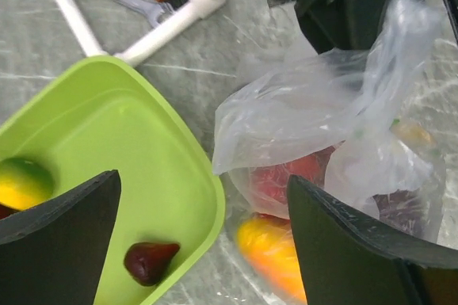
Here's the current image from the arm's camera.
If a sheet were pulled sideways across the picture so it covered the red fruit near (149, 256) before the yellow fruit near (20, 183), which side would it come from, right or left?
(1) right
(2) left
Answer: 1
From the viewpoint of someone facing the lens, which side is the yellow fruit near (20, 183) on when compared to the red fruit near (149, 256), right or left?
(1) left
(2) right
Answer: 2
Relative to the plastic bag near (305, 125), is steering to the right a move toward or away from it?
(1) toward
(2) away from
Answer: 1
